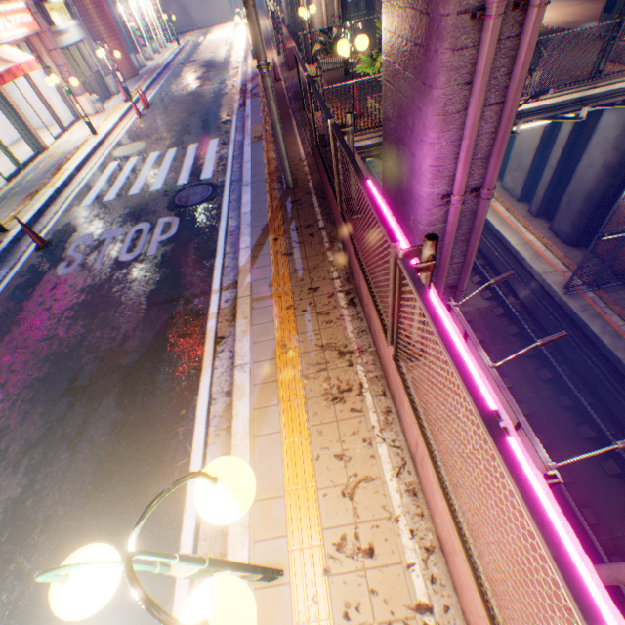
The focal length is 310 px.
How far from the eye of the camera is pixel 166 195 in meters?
8.91

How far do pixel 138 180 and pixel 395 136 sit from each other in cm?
812

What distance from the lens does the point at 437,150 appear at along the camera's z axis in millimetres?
5242

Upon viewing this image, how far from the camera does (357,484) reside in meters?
3.19

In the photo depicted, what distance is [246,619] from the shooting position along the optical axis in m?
1.12

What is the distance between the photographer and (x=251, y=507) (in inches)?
126

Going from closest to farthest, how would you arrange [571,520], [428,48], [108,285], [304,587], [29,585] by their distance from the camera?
1. [304,587]
2. [29,585]
3. [428,48]
4. [108,285]
5. [571,520]

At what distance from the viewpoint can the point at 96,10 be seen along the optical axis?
61.6 feet

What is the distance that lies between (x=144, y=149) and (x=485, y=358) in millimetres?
13473

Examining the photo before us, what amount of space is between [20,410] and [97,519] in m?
2.46

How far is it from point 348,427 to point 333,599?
1.47 metres

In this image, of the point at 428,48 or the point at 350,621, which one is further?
the point at 428,48

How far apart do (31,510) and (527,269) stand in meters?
15.9

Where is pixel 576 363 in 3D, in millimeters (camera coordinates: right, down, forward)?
(9272, 1800, 10969)

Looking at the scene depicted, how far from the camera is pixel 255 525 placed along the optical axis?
3.10 meters

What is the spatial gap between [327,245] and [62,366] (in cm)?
501

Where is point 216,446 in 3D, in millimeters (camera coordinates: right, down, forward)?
(-1198, 1673, 3893)

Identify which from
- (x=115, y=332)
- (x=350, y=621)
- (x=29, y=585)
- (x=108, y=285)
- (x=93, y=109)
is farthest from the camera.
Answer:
(x=93, y=109)

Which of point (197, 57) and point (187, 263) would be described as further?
point (197, 57)

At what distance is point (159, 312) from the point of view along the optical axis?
5719mm

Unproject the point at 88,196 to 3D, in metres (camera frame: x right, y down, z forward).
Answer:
(-7.01, -3.62, 9.78)

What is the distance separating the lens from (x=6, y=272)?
24.6 ft

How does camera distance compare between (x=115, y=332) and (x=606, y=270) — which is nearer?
(x=115, y=332)
